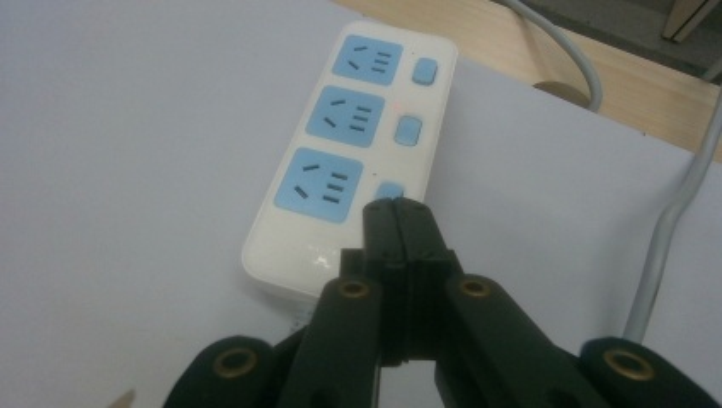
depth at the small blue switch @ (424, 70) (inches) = 8
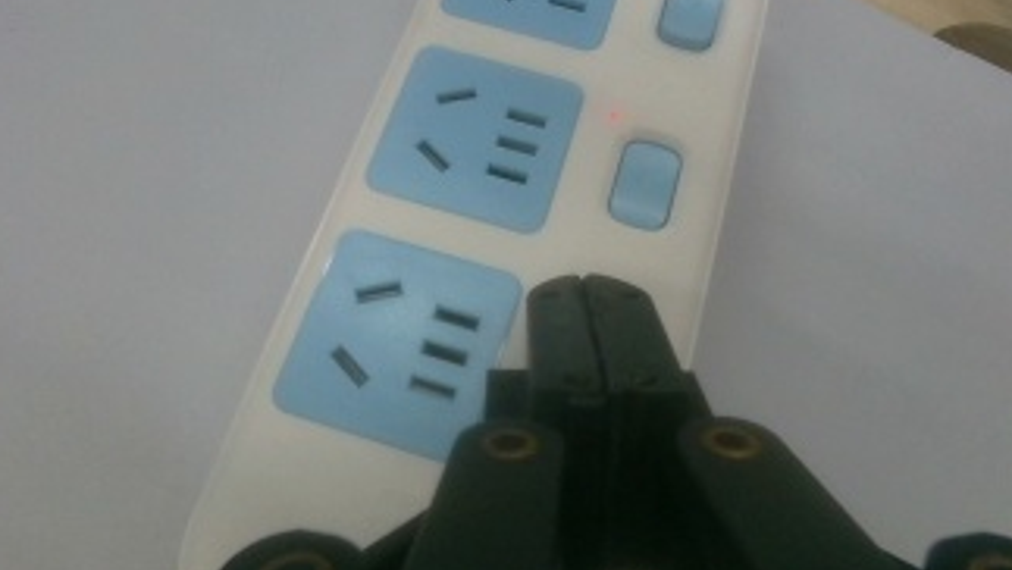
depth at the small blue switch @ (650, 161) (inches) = 5
